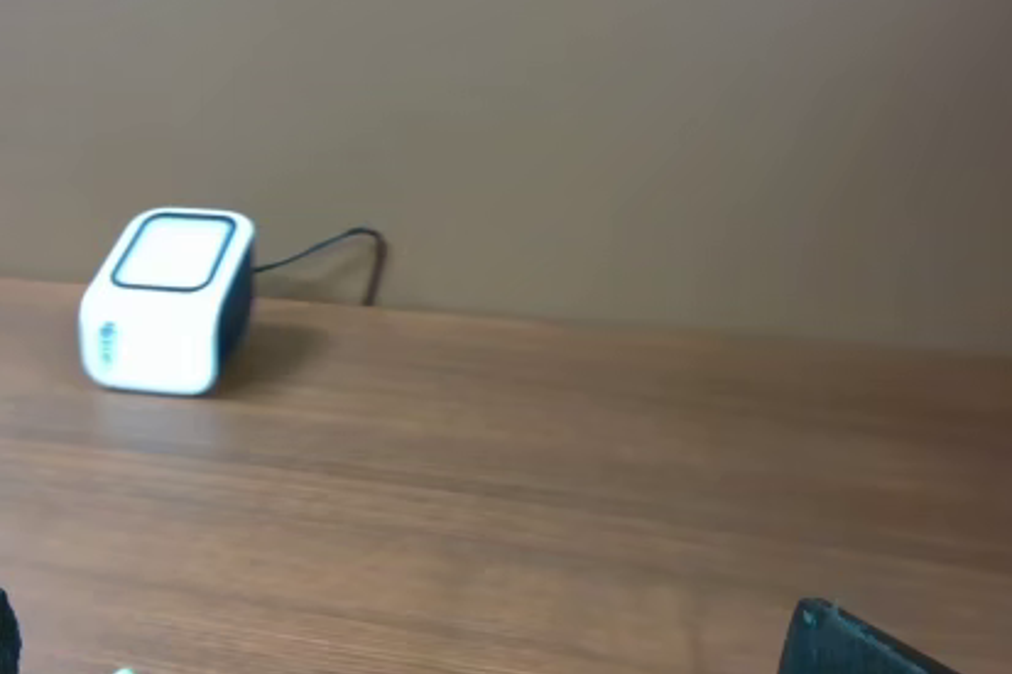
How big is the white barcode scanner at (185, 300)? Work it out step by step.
Real size ≈ 10.6 cm
Opposite edges: (84, 297), (251, 303)
Apparent size = √((251 - 84)² + (303 - 297)²) = 167 px
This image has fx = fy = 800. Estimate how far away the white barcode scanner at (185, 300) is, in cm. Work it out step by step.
Depth = focal length · real size / apparent size = 800 · 10.6 / 167 = 50.8 cm
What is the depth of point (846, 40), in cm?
50.1
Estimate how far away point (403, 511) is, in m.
0.40
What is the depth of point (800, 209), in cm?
55.2
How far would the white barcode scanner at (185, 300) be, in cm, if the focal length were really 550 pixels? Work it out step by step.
Depth = focal length · real size / apparent size = 550 · 10.6 / 167 = 34.9 cm
